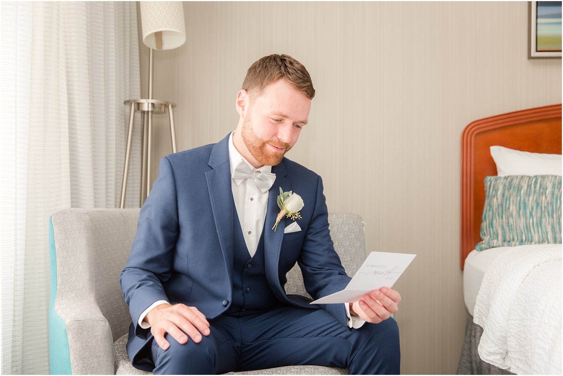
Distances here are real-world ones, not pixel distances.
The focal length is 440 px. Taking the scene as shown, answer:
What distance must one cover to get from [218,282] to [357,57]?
1941 millimetres

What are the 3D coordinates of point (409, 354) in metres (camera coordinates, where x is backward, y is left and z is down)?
(-2.79, -0.82, 1.07)

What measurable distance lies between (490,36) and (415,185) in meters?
1.07

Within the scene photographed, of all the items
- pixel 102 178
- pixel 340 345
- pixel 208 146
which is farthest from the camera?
pixel 102 178

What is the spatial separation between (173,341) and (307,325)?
487 millimetres

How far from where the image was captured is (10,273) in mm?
1746

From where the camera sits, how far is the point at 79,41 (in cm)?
216

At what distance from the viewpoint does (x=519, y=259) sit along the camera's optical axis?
1.94 meters

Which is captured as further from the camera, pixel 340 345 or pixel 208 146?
pixel 208 146

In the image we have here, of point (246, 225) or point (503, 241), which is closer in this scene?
point (246, 225)

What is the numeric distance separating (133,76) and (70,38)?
1.95 feet

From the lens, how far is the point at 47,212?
1.97 metres

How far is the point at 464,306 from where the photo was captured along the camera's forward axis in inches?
110

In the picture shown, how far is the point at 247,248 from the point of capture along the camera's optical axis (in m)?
1.48

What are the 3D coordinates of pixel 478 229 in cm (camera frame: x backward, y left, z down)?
(-277, -125, 26)

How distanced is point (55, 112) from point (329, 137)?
5.16 ft

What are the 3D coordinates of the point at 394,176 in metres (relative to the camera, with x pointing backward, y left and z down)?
(-2.82, -0.73, -0.08)

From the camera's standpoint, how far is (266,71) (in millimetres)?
1508

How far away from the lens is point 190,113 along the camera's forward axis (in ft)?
9.34

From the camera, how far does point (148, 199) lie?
1430mm

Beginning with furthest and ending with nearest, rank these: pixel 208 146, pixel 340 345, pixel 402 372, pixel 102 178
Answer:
pixel 402 372, pixel 102 178, pixel 208 146, pixel 340 345

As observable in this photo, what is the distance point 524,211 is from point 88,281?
2243mm

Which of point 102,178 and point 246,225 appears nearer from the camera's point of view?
point 246,225
